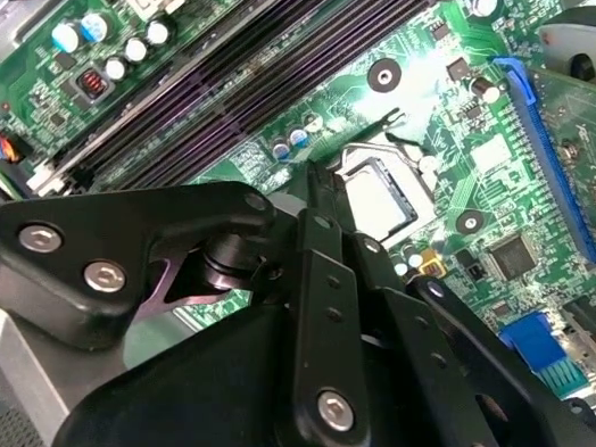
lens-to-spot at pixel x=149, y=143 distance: 6 inches
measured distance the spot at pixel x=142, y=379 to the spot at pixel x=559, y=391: 8 inches
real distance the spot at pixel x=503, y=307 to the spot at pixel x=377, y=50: 5 inches
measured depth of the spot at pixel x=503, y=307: 9 inches
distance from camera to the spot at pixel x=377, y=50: 6 inches
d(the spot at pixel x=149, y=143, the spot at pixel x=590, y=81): 5 inches
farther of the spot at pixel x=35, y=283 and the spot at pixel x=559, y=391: the spot at pixel x=559, y=391
